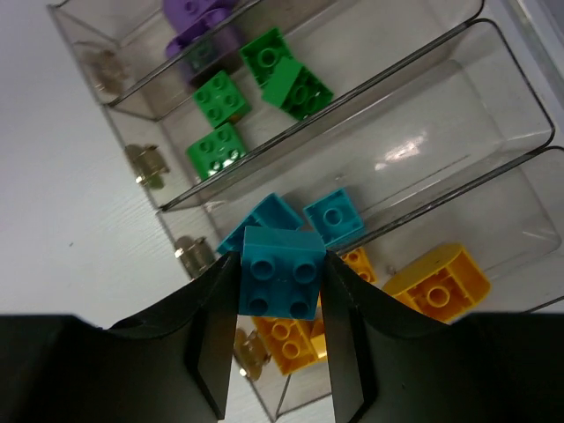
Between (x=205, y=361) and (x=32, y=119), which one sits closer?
(x=205, y=361)

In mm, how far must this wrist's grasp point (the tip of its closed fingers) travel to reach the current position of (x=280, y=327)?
129

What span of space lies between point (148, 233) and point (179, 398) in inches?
10.07

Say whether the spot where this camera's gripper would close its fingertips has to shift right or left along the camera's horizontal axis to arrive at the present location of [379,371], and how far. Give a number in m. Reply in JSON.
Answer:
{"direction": "right", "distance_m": 0.016}

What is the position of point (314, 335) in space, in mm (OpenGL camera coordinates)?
(25, -90, -249)

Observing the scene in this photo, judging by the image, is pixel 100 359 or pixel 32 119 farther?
pixel 32 119

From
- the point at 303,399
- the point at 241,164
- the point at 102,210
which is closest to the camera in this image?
the point at 241,164

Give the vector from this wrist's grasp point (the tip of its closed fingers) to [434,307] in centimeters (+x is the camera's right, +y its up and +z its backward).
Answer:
(9.8, -4.1, -6.7)

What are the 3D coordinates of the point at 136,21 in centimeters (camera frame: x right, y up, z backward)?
(-11.9, 15.7, -28.7)

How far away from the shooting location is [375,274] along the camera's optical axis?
0.263 metres

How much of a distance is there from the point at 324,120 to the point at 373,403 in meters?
0.199

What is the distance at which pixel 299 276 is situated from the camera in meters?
0.133

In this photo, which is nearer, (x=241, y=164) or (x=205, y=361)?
(x=205, y=361)

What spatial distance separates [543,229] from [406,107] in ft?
0.416

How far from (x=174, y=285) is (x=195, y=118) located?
0.469 ft

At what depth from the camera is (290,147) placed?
10.05 inches

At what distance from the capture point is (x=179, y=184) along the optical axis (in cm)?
27.4

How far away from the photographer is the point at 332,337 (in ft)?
0.338

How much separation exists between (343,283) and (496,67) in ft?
0.706

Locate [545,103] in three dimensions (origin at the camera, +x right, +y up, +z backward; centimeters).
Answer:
(18.4, 7.4, -23.7)

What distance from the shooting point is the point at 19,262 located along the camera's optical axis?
0.333 meters

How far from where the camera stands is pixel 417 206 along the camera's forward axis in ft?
0.832

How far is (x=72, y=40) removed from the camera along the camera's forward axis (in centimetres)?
23.3

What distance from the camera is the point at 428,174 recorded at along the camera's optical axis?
249mm

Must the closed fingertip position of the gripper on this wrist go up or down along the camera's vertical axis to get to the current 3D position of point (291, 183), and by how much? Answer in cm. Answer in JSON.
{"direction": "up", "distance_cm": 4.1}

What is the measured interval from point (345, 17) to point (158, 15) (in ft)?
0.498

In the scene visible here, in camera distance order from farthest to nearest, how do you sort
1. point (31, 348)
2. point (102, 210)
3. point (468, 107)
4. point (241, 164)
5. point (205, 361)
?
point (102, 210), point (468, 107), point (241, 164), point (205, 361), point (31, 348)
